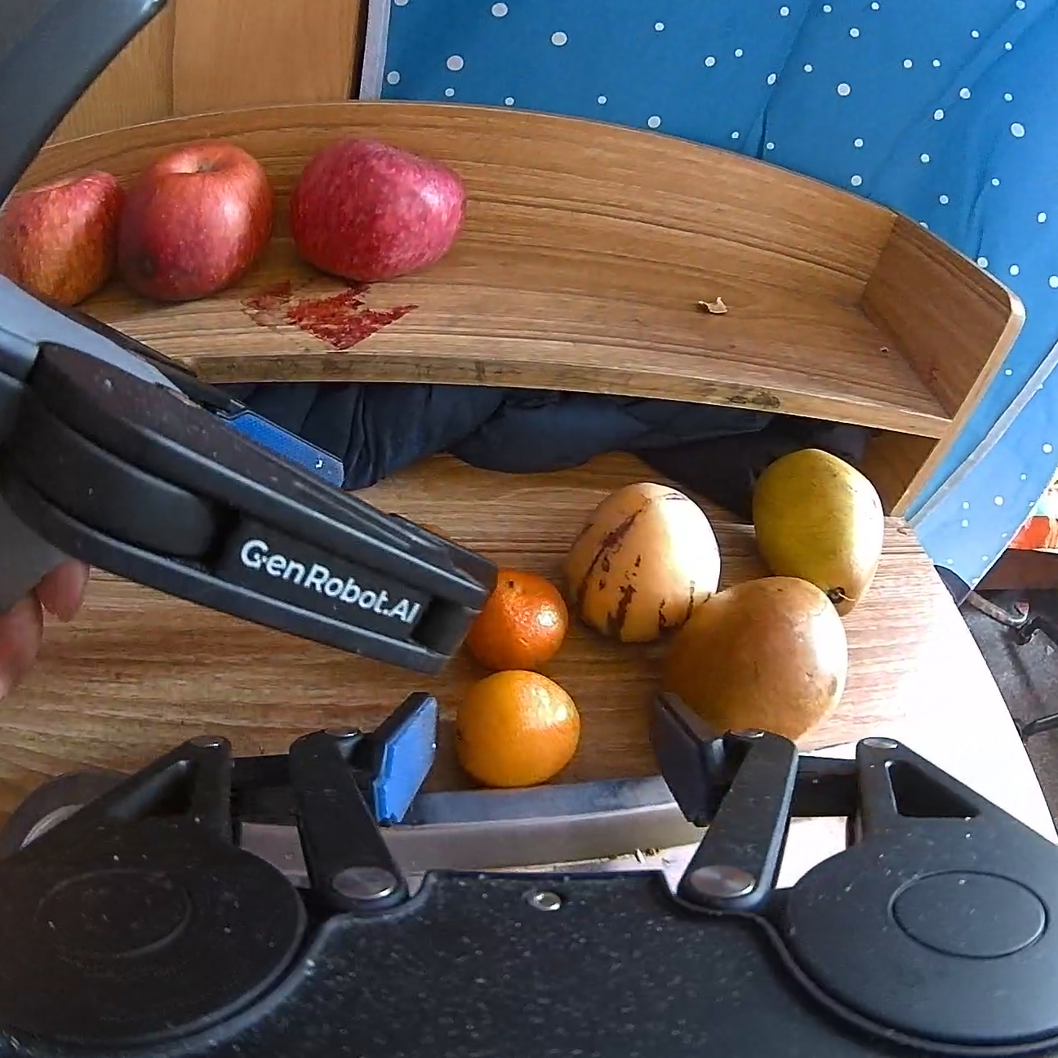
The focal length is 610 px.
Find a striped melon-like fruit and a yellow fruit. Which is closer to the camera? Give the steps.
Striped melon-like fruit: pixel (643, 562), depth ≈ 18.4 cm
Yellow fruit: pixel (815, 510), depth ≈ 21.3 cm
Compare the depths: 18.4 < 21.3
Closer to the camera: striped melon-like fruit
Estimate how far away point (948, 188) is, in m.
0.24
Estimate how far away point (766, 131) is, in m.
0.24
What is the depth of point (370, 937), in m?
0.05
